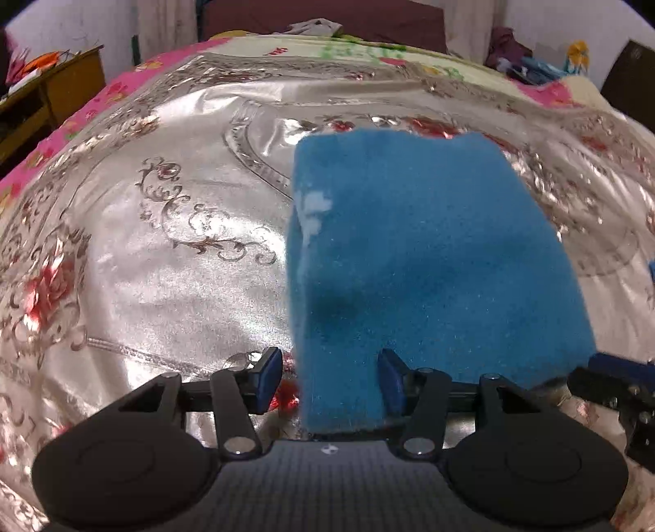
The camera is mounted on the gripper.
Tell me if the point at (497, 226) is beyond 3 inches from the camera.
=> yes
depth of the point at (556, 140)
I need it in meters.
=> about 0.499 meters
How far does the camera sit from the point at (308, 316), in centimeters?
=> about 16.4 centimeters
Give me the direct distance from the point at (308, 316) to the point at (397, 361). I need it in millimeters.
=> about 58 millimeters
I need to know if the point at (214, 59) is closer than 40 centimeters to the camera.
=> no
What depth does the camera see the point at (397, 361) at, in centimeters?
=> about 12.6 centimeters
